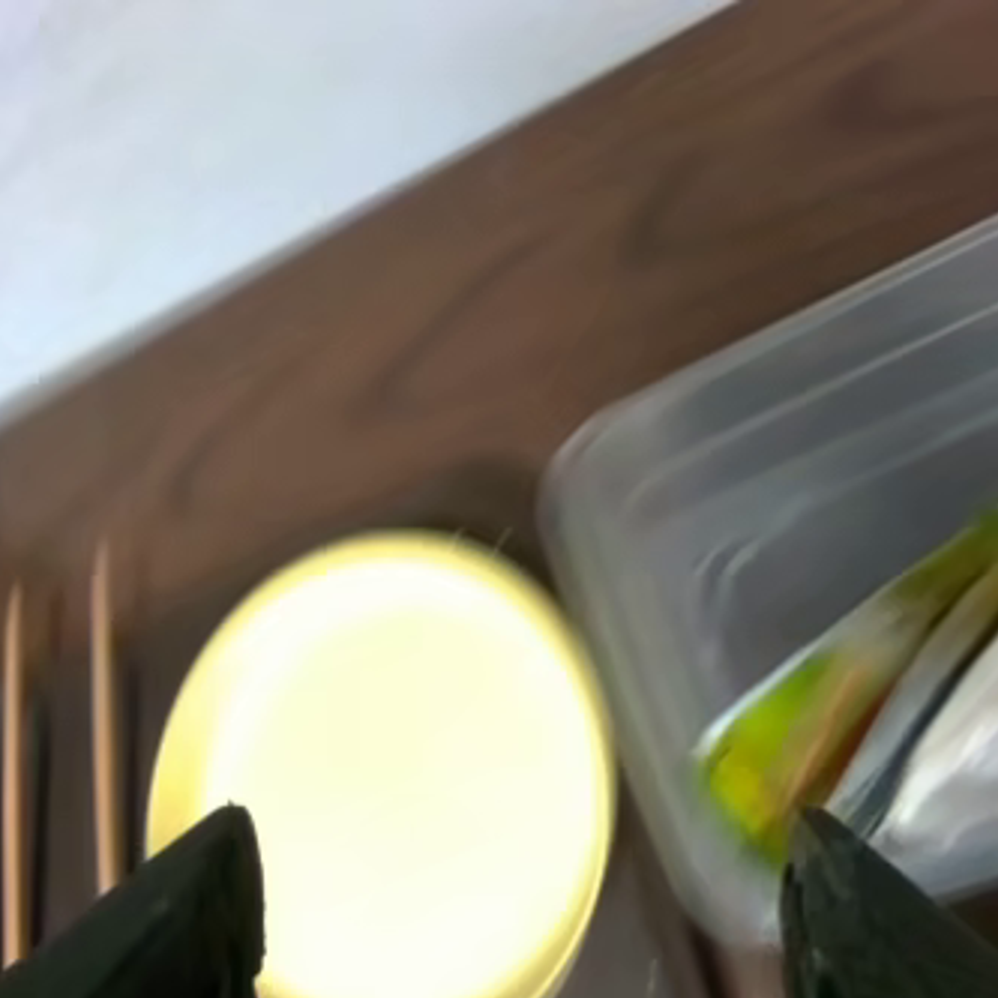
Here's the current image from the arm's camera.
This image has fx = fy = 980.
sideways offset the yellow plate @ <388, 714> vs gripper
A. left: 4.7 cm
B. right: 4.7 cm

A. left: 4.7 cm

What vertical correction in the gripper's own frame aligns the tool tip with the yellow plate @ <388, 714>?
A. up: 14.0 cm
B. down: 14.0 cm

B. down: 14.0 cm

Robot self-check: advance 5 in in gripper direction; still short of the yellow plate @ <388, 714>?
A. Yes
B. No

A. Yes

